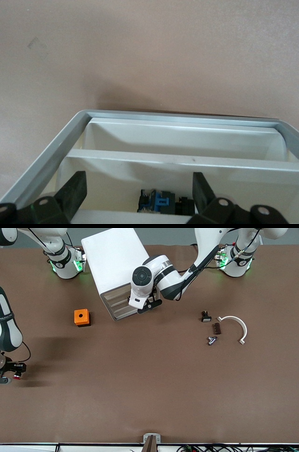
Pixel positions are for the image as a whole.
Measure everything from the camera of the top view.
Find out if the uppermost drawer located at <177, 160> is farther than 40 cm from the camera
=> Nope.
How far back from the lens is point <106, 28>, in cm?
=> 21.4 cm.
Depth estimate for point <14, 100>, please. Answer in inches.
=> 10.8 in.
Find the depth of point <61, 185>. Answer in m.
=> 0.167 m.
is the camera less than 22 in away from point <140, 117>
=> Yep.
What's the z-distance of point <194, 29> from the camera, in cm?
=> 20.6 cm.
